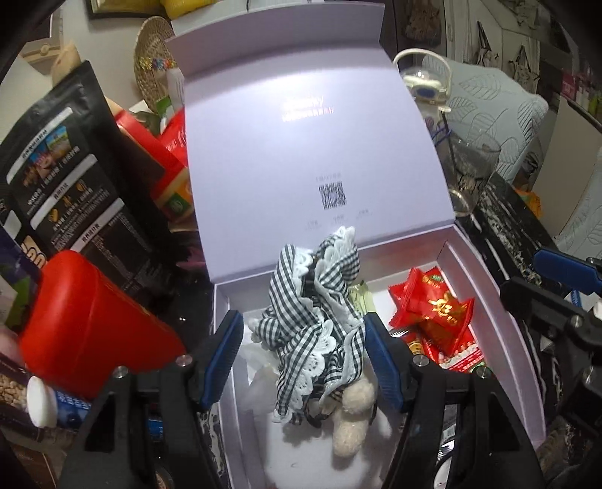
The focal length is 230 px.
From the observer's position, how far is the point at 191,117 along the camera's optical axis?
0.564ft

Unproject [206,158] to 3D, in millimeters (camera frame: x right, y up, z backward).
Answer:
(-79, 82, -173)

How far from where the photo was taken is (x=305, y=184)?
0.17 m

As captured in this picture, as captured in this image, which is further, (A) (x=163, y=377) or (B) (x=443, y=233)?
(B) (x=443, y=233)

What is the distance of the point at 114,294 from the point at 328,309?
14.9cm

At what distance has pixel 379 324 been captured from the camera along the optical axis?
0.10m

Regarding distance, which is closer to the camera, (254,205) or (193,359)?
(193,359)

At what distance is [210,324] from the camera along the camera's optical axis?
22.1 centimetres

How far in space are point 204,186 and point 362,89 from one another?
6.69 inches

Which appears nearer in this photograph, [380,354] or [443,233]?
[380,354]

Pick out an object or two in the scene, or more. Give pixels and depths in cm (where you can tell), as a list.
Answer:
- box lid [309,150]: 17.3 cm
- open lavender box [500,320]
- red canister [87,327]

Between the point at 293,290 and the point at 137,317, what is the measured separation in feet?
0.42

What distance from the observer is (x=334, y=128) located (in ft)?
0.57

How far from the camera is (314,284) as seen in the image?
12.1 centimetres

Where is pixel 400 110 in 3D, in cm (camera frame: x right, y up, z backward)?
(9.4, 13.6, -17.1)

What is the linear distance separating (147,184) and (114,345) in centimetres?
13.6

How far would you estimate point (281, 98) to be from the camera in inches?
6.76

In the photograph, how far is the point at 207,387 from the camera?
6.5 centimetres
